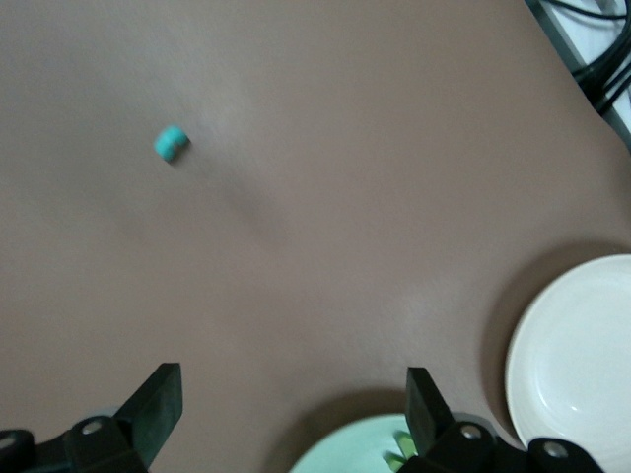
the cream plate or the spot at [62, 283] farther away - the cream plate
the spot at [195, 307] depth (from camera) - 29.3 cm
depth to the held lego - no held lego visible
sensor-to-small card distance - not in frame
